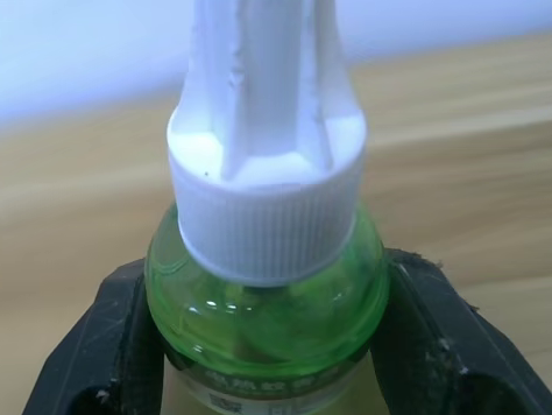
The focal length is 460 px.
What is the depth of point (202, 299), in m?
0.07
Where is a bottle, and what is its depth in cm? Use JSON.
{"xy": [268, 280], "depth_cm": 6.2}
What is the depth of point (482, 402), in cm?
6.0
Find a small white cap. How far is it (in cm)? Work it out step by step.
Pixel: (266, 134)
Edges: (169, 123), (365, 123)
Size in pixels = 365 - 169 = 196 px
Real size ≈ 2.5 cm
Distance from the camera = focal length × real size / size in pixels = 460 × 2.5 / 196 = 5.9 cm
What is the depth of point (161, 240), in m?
0.07
